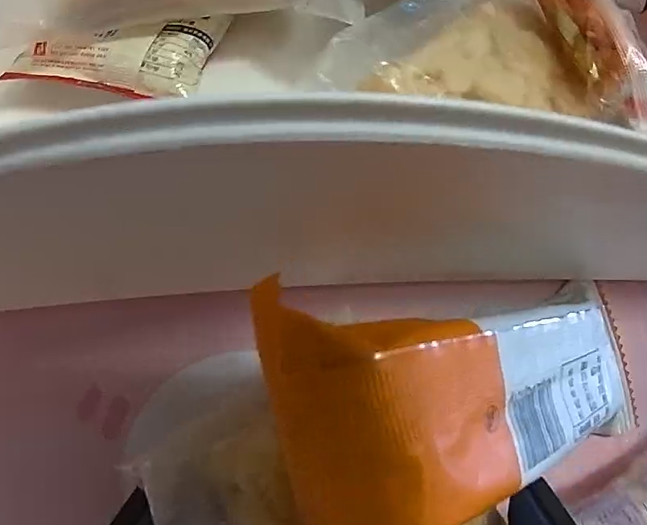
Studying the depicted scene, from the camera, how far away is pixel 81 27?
0.123 meters

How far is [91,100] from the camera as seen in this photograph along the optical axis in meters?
0.128

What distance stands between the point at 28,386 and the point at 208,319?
0.170 feet

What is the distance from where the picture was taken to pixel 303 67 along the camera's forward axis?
0.147 m

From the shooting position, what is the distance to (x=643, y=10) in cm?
13.1

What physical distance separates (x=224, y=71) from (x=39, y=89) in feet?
0.192

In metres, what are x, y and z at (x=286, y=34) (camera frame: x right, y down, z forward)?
(-0.013, -0.076, 0.152)

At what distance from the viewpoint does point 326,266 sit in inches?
4.46

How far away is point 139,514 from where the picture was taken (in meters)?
0.086

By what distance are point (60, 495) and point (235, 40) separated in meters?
0.142

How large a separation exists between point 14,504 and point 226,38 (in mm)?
149

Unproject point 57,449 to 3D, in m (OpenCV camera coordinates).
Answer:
(-0.068, 0.044, 0.105)

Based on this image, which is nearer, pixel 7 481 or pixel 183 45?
pixel 7 481

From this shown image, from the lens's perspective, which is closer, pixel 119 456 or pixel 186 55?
pixel 119 456

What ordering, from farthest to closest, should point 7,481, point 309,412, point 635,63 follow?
point 635,63
point 7,481
point 309,412

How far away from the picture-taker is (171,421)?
11.1 centimetres

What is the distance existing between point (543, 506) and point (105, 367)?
0.108 metres

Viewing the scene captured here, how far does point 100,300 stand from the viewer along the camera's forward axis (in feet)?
0.386

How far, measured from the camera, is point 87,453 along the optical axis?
0.106 metres

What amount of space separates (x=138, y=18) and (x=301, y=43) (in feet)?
0.173

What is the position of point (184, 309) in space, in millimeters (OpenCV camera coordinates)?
(-35, 11, 121)

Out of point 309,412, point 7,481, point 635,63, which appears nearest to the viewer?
point 309,412
